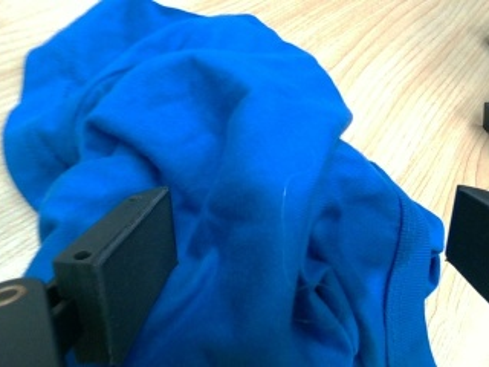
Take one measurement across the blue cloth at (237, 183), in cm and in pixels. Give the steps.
Real size: about 13.9 cm
Opposite edges: (15, 182), (394, 184)
Apparent size = sqrt((394 - 15)^2 + (184 - 182)^2) = 379 px
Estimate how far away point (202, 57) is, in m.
0.10
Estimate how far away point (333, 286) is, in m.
0.09
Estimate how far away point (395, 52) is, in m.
0.23
